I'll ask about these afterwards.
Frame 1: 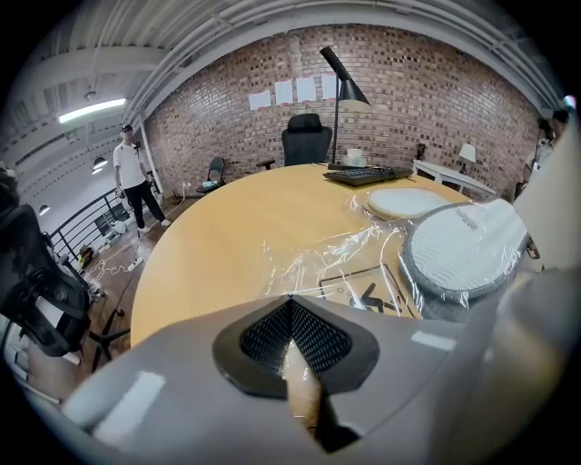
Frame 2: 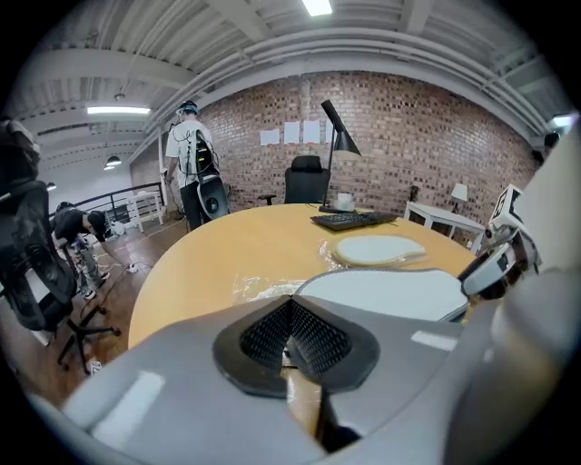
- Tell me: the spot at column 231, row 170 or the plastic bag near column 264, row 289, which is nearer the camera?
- the plastic bag near column 264, row 289
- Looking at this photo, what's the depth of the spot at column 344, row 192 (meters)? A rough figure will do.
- 1.7 m
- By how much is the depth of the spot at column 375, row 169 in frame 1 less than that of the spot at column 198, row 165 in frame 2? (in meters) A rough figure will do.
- 0.6 m
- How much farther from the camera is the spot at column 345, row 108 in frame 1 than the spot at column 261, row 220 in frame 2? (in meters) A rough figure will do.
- 0.6 m
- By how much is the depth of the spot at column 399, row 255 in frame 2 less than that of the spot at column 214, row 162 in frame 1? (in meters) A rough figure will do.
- 1.7 m
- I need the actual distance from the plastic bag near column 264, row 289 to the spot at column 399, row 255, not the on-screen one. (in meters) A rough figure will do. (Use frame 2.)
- 0.3 m
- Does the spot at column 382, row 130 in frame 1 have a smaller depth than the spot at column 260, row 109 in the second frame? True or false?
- true
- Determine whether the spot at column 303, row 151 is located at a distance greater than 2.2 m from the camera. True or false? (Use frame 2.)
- false
